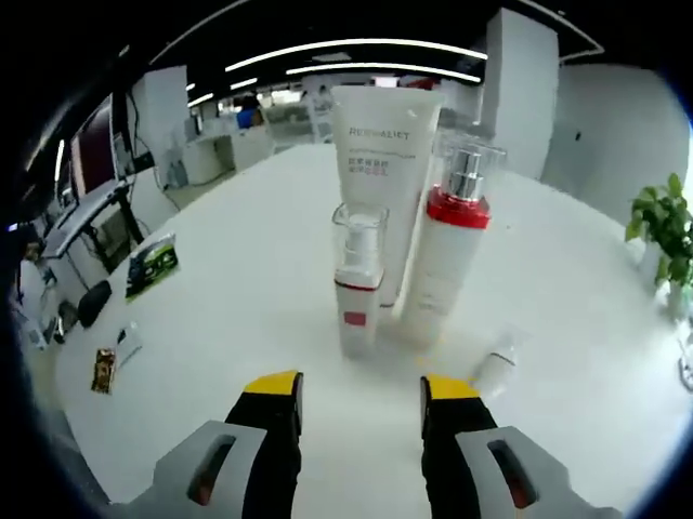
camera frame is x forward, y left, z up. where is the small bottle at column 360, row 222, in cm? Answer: (12.0, 0.1, 2.6)
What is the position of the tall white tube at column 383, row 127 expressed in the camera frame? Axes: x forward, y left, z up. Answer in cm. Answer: (10.0, -1.1, 7.4)
